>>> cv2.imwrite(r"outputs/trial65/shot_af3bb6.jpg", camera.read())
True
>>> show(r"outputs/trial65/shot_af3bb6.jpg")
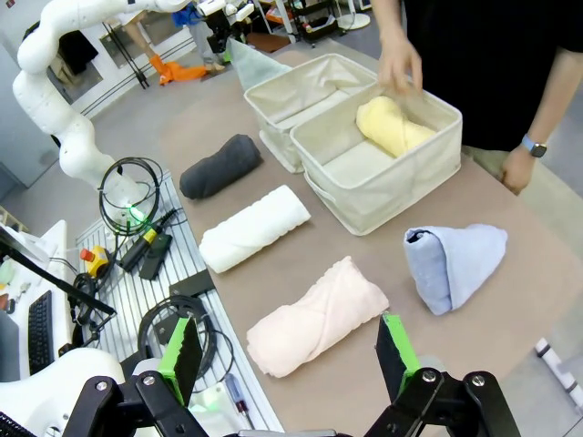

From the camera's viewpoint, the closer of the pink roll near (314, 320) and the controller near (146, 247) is the pink roll.
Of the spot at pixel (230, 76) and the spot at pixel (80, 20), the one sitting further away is the spot at pixel (230, 76).
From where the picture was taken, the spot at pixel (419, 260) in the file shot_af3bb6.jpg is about 39.3 cm away.
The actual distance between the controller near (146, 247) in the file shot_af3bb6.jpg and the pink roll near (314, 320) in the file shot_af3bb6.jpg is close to 69.2 cm.
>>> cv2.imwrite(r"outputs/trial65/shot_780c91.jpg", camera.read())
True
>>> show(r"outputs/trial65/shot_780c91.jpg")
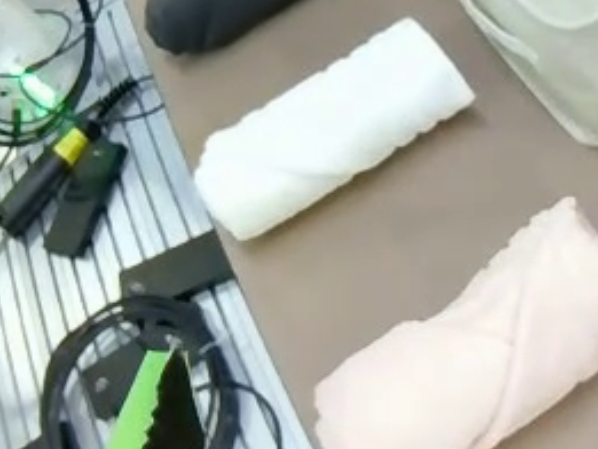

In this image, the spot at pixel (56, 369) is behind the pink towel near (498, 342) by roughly 39.5 cm.
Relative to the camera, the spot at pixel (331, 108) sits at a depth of 61.6 cm.
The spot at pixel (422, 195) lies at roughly 63.5 cm from the camera.
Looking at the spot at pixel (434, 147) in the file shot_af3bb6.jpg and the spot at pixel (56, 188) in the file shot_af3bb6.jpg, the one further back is the spot at pixel (56, 188) in the file shot_af3bb6.jpg.
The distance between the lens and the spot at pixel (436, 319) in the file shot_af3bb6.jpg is 48.7 cm.
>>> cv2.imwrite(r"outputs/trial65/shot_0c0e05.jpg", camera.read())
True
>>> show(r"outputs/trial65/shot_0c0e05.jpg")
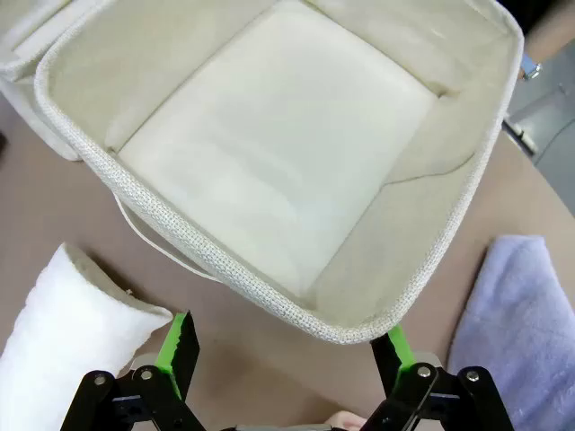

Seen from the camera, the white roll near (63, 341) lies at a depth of 15.1 cm.
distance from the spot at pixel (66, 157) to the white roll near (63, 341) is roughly 16.5 cm
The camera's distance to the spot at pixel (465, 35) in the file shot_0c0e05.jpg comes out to 22.0 cm.
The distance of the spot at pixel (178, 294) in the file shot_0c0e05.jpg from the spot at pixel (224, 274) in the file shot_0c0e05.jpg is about 13.7 cm.
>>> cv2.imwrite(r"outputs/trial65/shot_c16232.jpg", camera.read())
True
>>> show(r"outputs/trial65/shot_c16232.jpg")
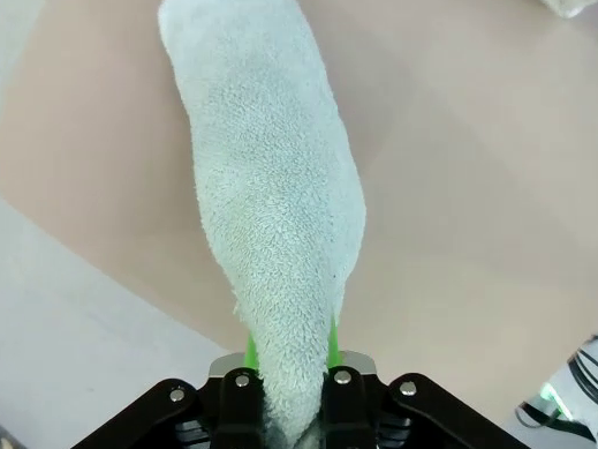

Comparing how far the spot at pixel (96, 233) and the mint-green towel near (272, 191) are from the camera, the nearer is the mint-green towel near (272, 191).
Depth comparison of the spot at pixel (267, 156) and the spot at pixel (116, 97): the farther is the spot at pixel (116, 97).
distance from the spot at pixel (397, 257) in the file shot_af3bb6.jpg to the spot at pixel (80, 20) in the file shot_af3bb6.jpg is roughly 90.1 cm
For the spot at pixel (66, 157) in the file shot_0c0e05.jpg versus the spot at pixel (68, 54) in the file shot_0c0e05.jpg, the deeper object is the spot at pixel (66, 157) in the file shot_0c0e05.jpg.
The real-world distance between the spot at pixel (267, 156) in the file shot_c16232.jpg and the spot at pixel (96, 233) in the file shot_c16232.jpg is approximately 22.9 cm.
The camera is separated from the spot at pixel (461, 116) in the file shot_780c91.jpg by 65.3 cm.
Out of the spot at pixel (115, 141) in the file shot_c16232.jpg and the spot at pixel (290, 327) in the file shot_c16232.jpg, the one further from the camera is the spot at pixel (115, 141) in the file shot_c16232.jpg.
